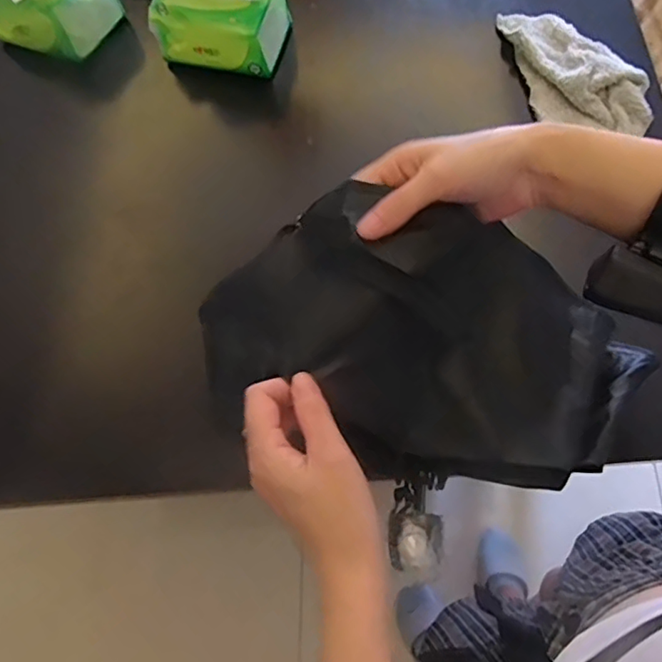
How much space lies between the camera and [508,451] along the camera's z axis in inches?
15.46

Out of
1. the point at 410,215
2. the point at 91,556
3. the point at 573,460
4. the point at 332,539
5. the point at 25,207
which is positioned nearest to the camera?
the point at 332,539

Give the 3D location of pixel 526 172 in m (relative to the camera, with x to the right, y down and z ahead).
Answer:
(0.115, -0.092, 0.308)

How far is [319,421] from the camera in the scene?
12.07 inches

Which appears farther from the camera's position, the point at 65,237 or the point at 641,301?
the point at 65,237

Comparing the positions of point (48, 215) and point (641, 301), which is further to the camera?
point (48, 215)

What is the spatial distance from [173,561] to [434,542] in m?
1.56

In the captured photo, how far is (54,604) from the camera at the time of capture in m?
1.57

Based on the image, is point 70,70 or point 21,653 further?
point 21,653

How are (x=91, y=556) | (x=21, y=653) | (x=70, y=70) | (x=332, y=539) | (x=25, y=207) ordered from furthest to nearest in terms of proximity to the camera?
(x=91, y=556), (x=21, y=653), (x=25, y=207), (x=70, y=70), (x=332, y=539)

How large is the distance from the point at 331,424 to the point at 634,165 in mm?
219

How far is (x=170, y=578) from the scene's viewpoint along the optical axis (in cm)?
175.7

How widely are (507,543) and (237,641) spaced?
998 millimetres

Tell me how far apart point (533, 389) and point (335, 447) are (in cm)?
18.9

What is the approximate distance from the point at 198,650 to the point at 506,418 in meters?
1.65

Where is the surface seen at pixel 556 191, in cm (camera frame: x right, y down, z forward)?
(13.5, -8.3, 31.2)

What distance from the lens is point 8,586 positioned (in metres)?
1.54

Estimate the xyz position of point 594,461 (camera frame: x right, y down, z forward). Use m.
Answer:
(0.204, 0.100, 0.404)

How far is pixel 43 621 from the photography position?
1544 millimetres

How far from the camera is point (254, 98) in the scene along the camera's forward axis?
71.4cm

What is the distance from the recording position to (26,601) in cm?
155.6

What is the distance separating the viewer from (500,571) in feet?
3.74

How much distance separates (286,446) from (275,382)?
3.9cm
